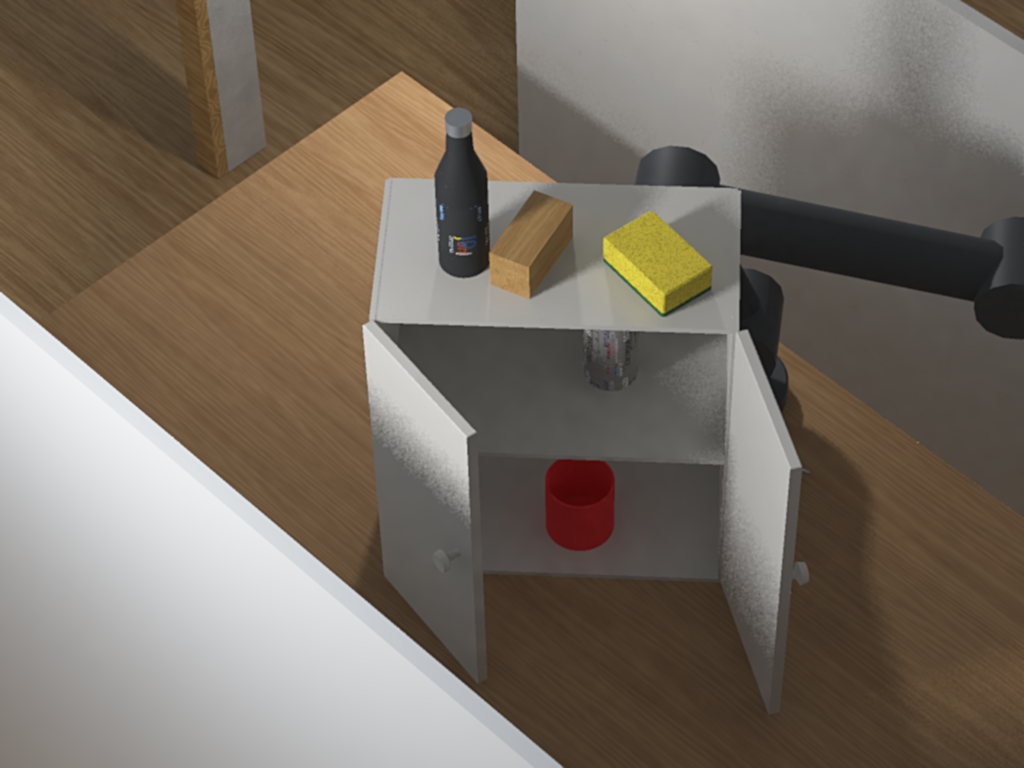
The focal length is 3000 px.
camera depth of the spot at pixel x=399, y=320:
11.2 ft
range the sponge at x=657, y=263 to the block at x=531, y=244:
0.5 ft
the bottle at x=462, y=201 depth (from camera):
11.0 ft
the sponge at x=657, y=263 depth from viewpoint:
11.1 ft
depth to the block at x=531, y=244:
11.1 ft
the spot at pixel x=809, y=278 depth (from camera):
14.2 ft
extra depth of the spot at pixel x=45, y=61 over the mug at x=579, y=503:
5.0 ft
